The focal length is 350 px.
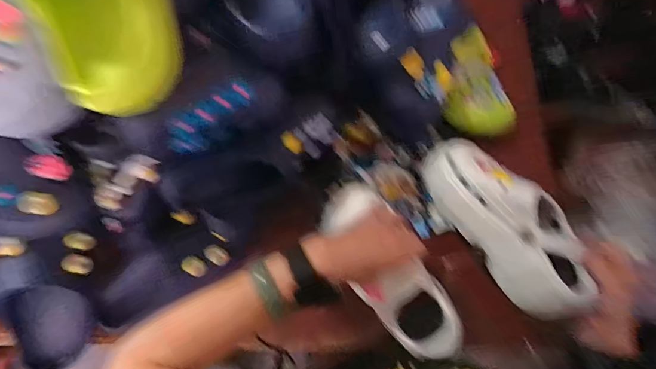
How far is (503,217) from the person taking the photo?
1.444 feet

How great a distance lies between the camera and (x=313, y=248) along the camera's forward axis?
36.0cm

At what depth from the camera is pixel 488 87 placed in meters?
0.609

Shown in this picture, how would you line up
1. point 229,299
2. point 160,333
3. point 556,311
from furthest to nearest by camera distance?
point 556,311 → point 229,299 → point 160,333

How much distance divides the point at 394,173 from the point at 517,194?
0.681 feet

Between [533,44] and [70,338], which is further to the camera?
[533,44]

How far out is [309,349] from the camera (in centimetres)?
55.8

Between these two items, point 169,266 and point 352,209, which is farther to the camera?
point 169,266

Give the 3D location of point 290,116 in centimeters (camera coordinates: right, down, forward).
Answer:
(-5.1, -9.1, 47.6)

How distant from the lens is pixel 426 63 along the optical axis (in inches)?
20.32

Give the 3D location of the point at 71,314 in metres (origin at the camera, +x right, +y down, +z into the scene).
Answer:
(-0.366, 0.186, 0.497)

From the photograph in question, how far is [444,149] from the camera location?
1.618ft

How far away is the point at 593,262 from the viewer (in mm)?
432

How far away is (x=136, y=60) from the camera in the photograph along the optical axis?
0.997 feet

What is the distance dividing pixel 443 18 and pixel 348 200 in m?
0.293

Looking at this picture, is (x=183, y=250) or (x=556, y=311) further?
(x=183, y=250)

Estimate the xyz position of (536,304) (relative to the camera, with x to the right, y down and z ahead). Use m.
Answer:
(0.246, 0.141, 0.418)

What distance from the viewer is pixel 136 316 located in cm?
52.9

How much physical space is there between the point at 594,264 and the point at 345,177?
0.354m

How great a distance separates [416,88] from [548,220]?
9.89 inches

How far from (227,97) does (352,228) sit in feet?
0.638

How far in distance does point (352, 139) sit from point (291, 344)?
35.7 cm

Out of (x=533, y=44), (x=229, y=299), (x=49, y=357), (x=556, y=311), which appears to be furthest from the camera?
(x=533, y=44)
